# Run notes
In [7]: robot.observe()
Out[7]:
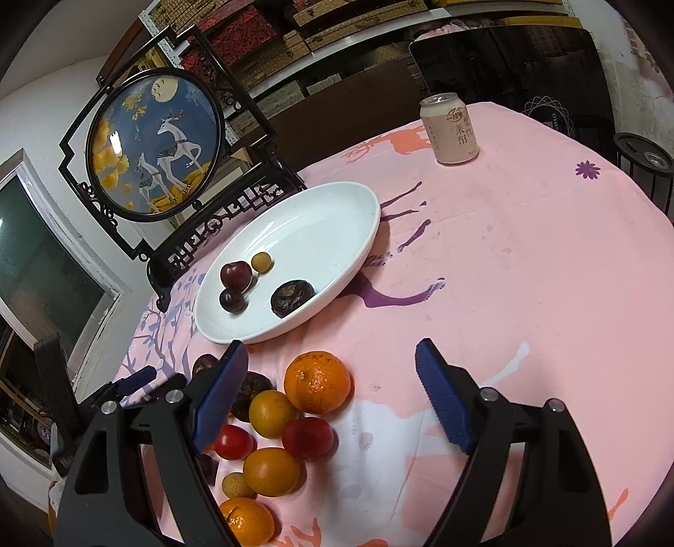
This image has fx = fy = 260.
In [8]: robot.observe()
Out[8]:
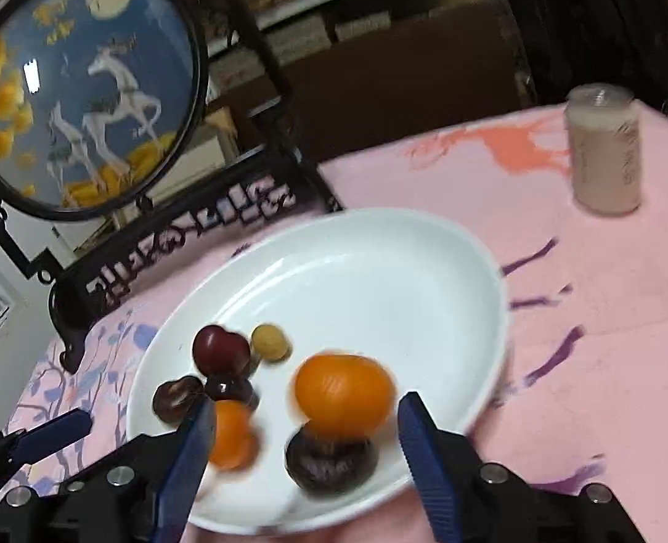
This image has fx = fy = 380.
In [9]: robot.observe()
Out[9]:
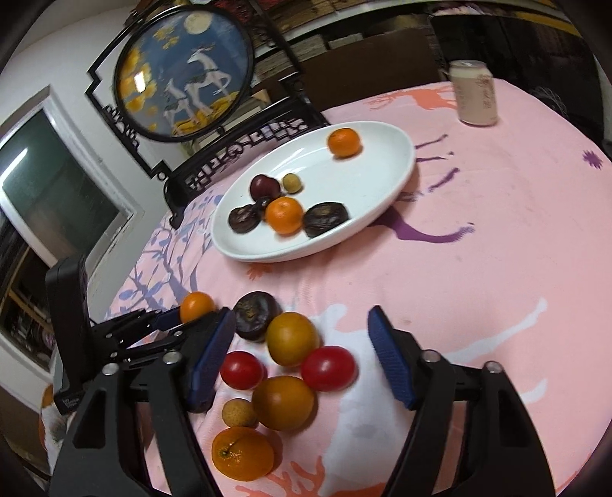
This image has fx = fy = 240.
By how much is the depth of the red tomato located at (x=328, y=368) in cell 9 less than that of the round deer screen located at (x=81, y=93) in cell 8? 18.7 cm
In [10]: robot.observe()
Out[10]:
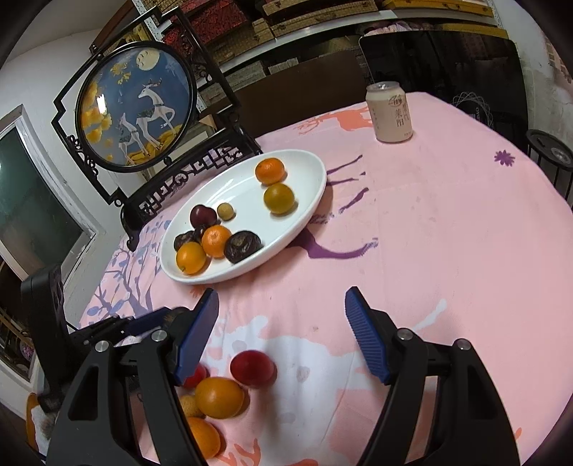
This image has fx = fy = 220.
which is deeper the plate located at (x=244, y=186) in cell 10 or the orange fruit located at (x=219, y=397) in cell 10 The plate
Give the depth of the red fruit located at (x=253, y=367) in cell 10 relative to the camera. About 13.3 cm
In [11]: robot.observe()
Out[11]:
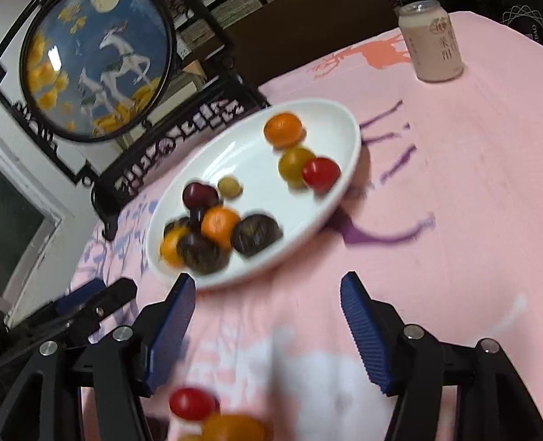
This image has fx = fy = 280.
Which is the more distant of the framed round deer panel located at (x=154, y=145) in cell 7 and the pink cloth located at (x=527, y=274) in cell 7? The framed round deer panel
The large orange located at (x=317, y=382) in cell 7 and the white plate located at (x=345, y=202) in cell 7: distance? About 23.5 cm
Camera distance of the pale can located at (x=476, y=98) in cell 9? About 19.1 cm
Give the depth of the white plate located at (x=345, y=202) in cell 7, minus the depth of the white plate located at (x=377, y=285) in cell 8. 4.8 cm
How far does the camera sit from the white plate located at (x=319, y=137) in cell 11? About 28.9 cm
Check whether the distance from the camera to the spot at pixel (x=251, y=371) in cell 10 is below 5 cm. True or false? False
